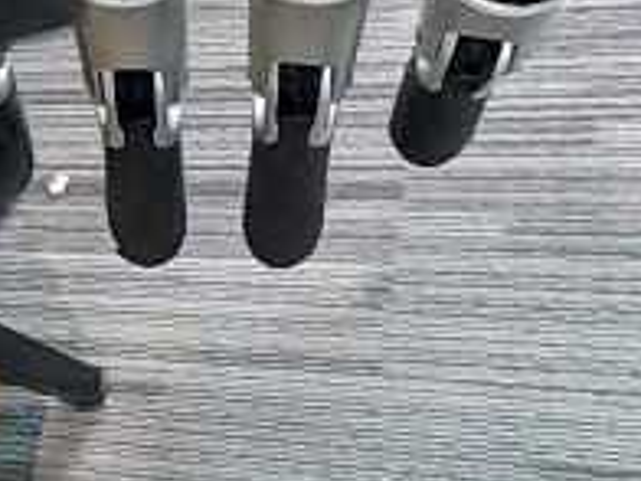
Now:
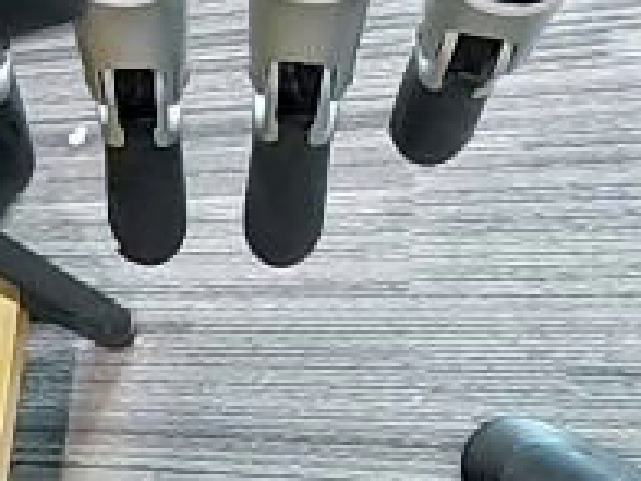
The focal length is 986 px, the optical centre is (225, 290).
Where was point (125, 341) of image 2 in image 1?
[95, 401]
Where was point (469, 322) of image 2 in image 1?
[441, 407]
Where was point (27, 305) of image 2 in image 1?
out of view
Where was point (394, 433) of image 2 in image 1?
out of view
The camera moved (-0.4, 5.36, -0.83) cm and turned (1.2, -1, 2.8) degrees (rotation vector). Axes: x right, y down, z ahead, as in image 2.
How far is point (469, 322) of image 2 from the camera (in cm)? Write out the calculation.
In image 1: (441, 407)
Lens distortion: small
With the camera's turn undone = (441, 407) rotated by (-1.2, 1, -2.8) degrees = (466, 417)
Parallax in y = 417 - 322 = 95 px
Pixels from centre = 417 - 290 = 127 px
Depth = (focal length · move down - pixels from centre · move ahead) / parallax = (986 · 5.36 - 127 · (-0.83)) / 95 = (5284.96 - (-105.41)) / 95 = 5390.37 / 95 = 56.7 cm
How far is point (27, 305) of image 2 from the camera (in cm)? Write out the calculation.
In image 1: out of view, so can't triangulate
Depth ≈ 56.5 cm
